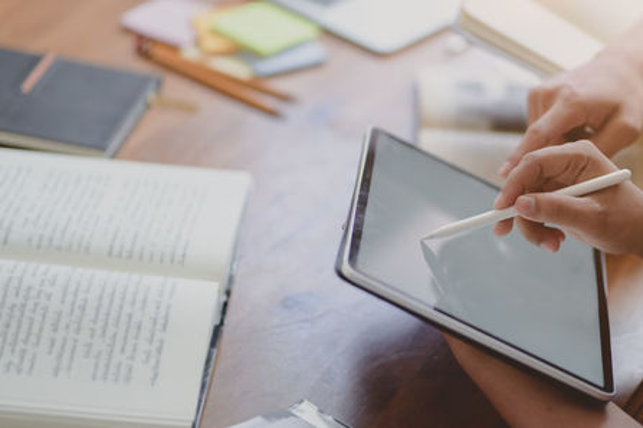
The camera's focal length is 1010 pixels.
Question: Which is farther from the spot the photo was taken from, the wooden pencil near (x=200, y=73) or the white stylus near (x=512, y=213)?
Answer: the wooden pencil

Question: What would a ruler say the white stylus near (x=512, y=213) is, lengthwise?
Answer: 15.9 cm

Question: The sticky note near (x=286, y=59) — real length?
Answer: 7.8 cm

